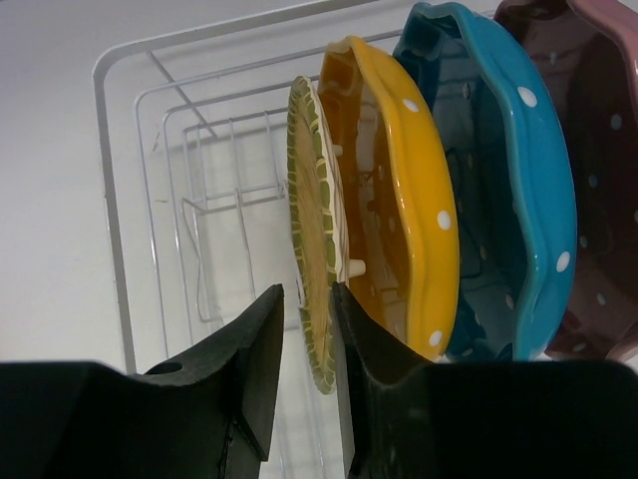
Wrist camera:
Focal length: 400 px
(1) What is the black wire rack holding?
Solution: The wire rack is white, not black, and it is holding dishes.
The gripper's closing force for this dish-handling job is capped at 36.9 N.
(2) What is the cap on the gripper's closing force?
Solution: The closing force is capped at 36.9 N.
(3) Report the depth value at the dotted yellow-orange plate at pixel <399, 200>. (Unit: centimeters) Round it. Answer in JSON.
Solution: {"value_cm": 13}
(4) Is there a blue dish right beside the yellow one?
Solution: Yes, there is
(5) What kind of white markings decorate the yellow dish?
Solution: Dots
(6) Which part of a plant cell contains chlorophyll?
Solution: The chloroplast
